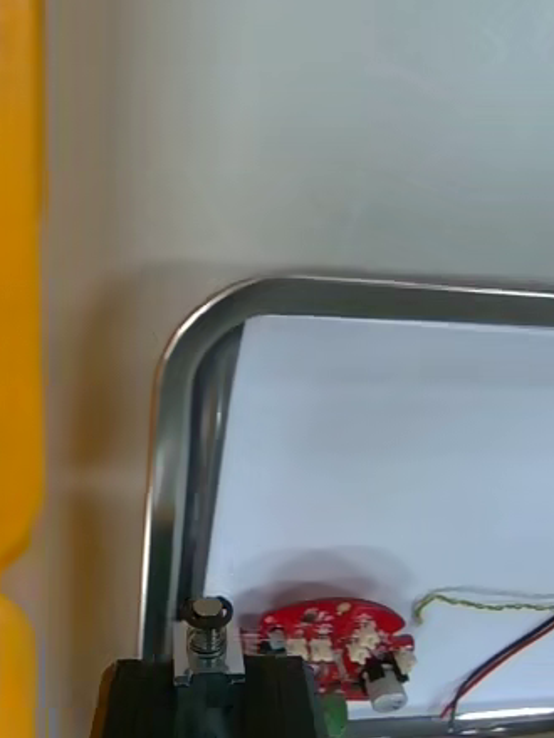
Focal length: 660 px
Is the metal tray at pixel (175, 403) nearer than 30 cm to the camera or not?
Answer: yes
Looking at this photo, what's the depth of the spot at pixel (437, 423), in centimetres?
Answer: 26.4 cm
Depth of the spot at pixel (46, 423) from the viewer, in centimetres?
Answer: 22.9 cm
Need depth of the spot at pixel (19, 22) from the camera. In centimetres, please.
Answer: 12.2 cm
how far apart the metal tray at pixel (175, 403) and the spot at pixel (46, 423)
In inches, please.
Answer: 2.3 in
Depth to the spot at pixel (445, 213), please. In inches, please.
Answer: 9.1 in
